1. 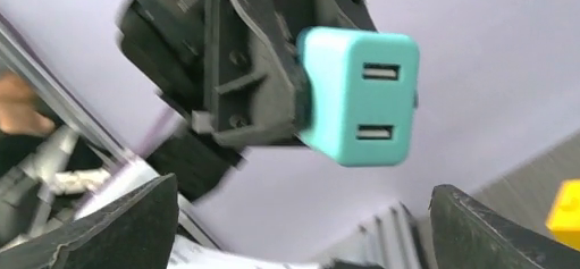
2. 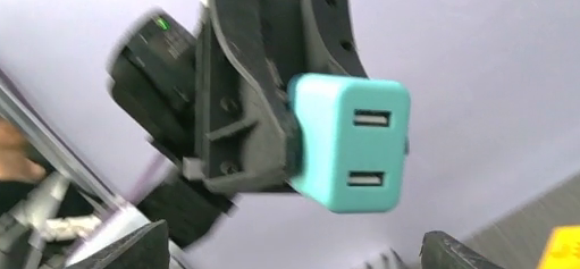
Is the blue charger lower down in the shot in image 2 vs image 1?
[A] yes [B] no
[A]
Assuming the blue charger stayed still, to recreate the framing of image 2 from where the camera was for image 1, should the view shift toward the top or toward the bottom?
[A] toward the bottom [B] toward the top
[B]
